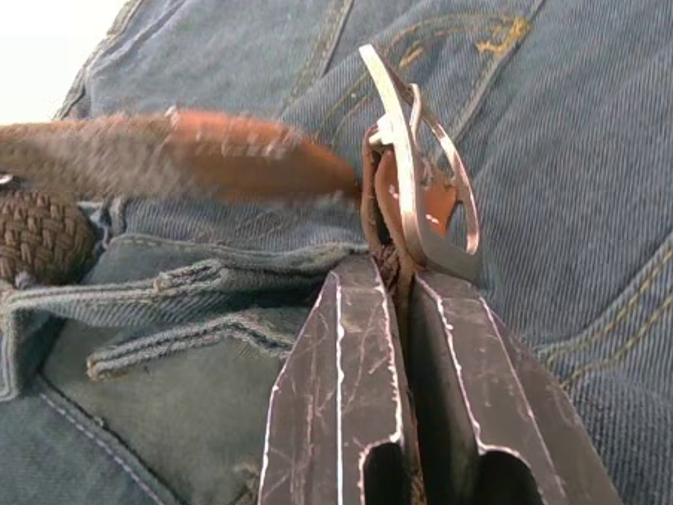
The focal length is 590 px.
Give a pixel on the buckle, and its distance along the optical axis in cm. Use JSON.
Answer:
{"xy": [419, 180], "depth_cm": 9.6}

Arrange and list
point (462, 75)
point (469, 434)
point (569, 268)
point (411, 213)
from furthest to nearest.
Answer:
point (462, 75) > point (569, 268) > point (411, 213) > point (469, 434)

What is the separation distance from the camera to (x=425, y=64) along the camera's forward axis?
0.631ft

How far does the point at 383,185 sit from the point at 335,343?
0.122ft

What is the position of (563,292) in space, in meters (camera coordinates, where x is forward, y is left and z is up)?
(0.141, -0.055, -0.010)

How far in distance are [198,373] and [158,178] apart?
2.63 inches

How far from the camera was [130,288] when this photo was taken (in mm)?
163

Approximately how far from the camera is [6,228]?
190 mm

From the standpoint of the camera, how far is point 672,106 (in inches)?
5.81

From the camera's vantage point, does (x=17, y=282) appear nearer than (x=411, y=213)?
No

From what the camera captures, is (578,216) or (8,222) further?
(8,222)

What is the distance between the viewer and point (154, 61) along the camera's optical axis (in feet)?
0.913

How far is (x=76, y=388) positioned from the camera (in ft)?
0.635

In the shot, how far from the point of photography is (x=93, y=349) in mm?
196

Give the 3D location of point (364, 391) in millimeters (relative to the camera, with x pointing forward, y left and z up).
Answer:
(64, -3, -15)

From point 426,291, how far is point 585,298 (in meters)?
0.073

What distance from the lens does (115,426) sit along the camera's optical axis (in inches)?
7.09

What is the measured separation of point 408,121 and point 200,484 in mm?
113
